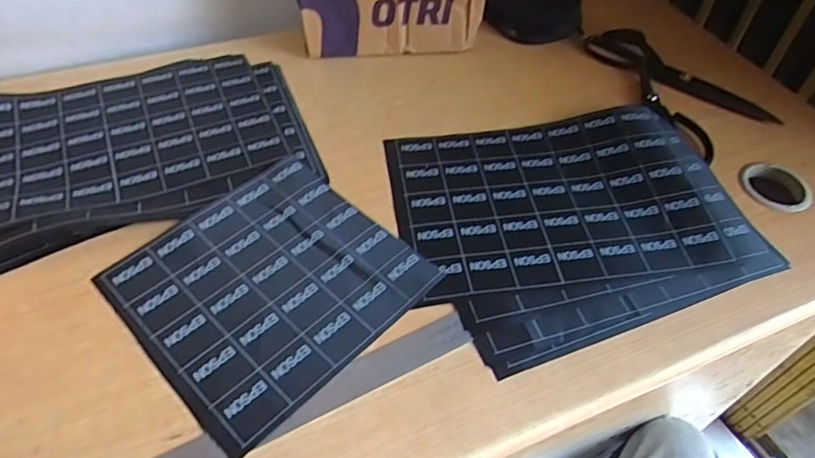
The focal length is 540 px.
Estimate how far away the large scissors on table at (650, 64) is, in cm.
65.1
